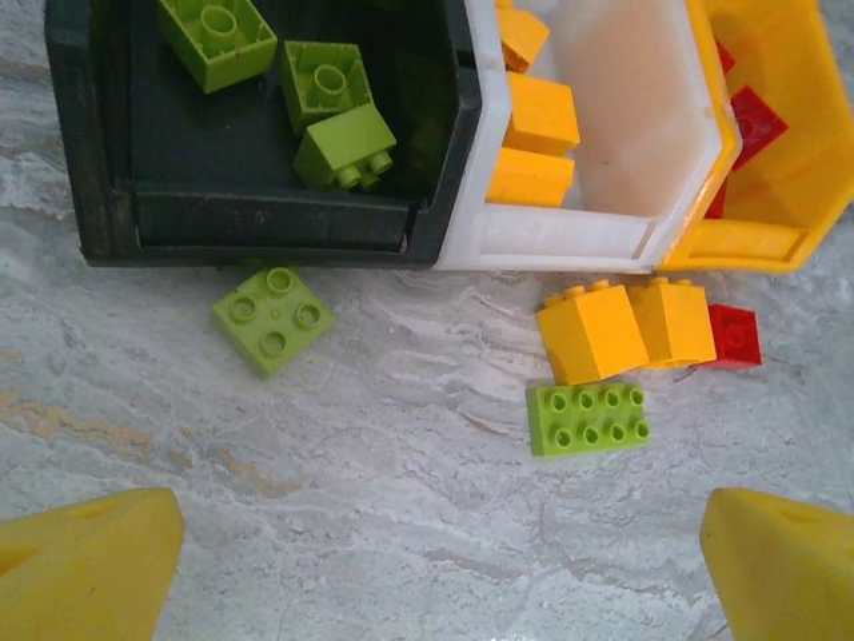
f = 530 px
After rotating the frame by 180°, which direction from the green brick at [579, 419], left or right, would you look to find the square green lego at [271, 317]?
=> Right.
For a narrow frame that holds only half the photo, right or left, which half should go in so the square green lego at [271, 317] is excluded?
=> Right.
If a cloth is pulled across the picture starting from the left edge, which gets covered first: the green brick at [579, 419] or the lime square lego at [342, 154]?
=> The lime square lego.
Ranking the objects by how close they appear to the image's bottom edge, closest first, does the square green lego at [271, 317] rank above the green brick at [579, 419]?
=> No.
